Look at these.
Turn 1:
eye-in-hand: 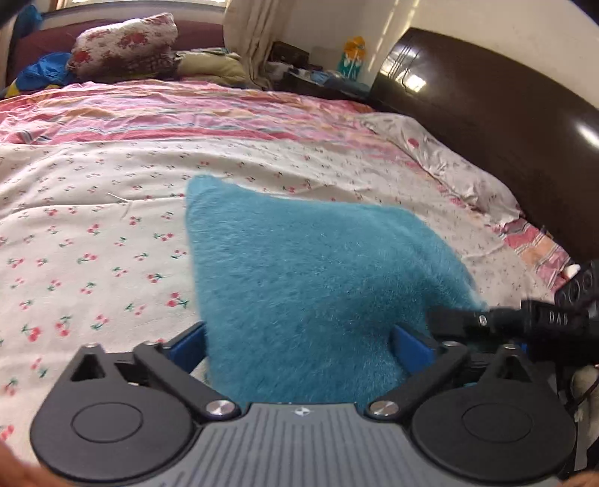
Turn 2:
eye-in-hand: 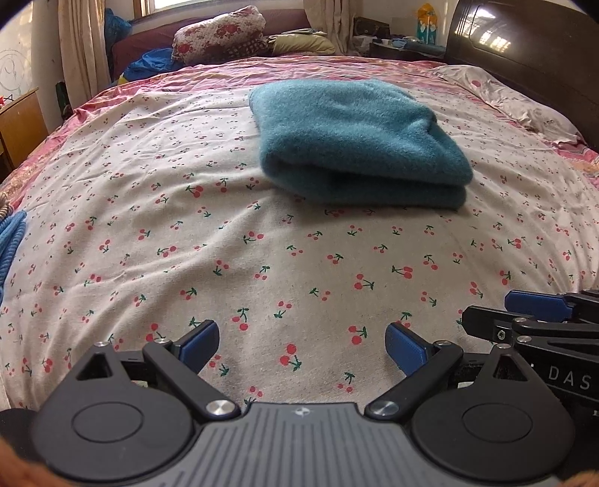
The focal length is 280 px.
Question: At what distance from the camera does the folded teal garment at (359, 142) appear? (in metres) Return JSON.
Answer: {"answer_m": 0.218}

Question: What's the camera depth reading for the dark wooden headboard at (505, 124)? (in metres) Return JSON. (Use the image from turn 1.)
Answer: {"answer_m": 0.800}

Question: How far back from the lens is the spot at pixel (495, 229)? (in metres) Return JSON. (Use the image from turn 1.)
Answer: {"answer_m": 0.611}

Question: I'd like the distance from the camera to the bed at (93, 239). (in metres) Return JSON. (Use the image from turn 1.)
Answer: {"answer_m": 0.212}

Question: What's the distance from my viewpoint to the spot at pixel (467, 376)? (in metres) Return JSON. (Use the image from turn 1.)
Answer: {"answer_m": 0.080}

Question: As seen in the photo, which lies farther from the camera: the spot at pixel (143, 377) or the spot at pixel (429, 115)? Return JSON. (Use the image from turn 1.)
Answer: {"answer": "spot at pixel (429, 115)"}

